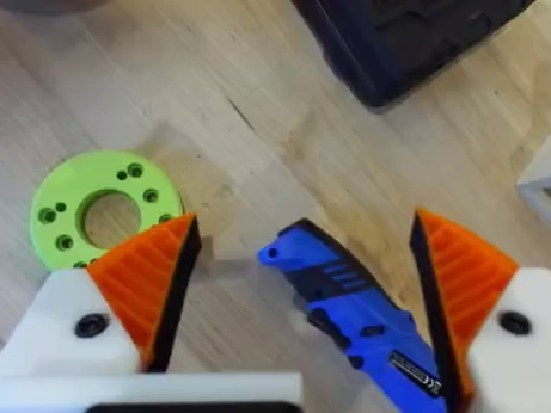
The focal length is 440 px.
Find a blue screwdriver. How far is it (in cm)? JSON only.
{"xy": [359, 315], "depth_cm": 28.6}
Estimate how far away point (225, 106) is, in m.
0.319
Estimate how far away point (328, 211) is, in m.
0.330
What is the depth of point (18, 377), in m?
0.101
